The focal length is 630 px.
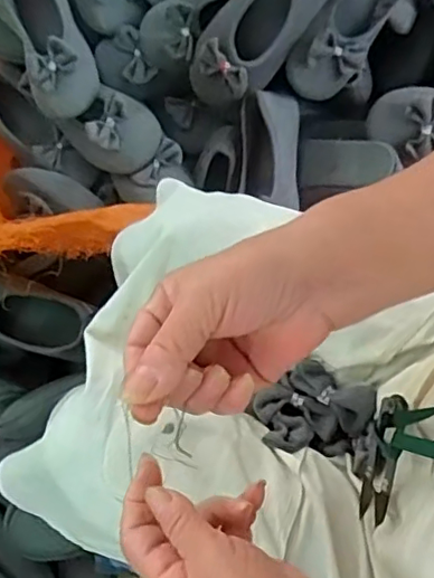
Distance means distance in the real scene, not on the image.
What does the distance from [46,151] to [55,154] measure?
0.046 feet

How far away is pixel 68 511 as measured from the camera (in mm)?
491

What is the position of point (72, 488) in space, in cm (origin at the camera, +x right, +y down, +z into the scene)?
(-11.1, 15.3, 47.4)

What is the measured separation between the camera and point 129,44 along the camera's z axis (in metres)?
0.87

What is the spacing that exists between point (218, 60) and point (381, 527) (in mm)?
587

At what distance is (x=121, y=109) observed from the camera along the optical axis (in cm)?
83.0

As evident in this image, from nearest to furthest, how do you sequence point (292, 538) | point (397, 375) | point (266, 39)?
point (292, 538), point (397, 375), point (266, 39)

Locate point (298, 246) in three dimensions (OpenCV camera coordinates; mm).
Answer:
(40, -21, 312)

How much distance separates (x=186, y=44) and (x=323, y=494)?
0.60m

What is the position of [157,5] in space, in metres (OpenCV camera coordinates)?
(-0.079, -0.370, 0.840)

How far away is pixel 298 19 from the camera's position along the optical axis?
759 millimetres

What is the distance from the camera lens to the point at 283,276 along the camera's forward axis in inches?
12.12

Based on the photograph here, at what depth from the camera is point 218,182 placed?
82.1 cm

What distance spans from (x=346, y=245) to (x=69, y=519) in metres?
0.33

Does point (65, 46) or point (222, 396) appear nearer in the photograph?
point (222, 396)

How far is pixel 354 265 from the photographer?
31.5 centimetres

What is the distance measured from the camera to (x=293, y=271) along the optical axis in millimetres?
309

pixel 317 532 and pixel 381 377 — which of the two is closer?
pixel 317 532

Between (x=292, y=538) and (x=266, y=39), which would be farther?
(x=266, y=39)

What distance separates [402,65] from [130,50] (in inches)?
14.66

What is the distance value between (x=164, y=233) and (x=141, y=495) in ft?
0.75

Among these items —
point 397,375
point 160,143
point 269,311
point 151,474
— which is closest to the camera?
point 269,311

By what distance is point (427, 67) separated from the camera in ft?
2.90
